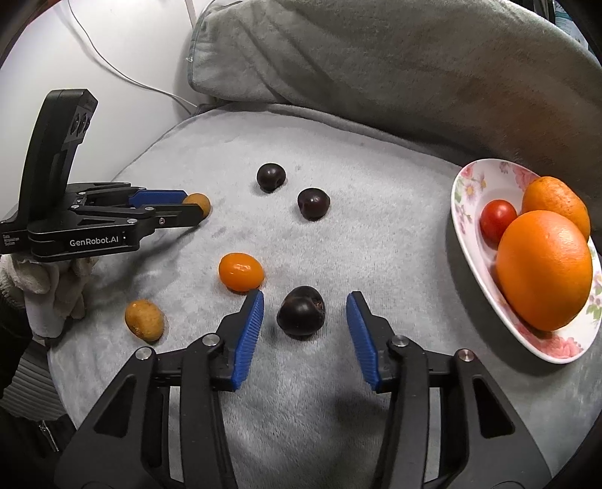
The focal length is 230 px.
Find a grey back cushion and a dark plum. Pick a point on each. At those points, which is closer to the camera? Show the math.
Grey back cushion: pixel (376, 56), depth ~ 16.2 cm
Dark plum: pixel (301, 316), depth ~ 10.8 cm
Depths: 10.8 < 16.2
Closer: dark plum
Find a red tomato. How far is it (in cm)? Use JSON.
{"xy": [497, 218], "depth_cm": 11.7}
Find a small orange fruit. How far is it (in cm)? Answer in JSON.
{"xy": [240, 272], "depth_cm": 13.1}
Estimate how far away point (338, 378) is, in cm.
10.1
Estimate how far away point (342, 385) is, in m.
0.098
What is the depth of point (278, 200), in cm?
18.7
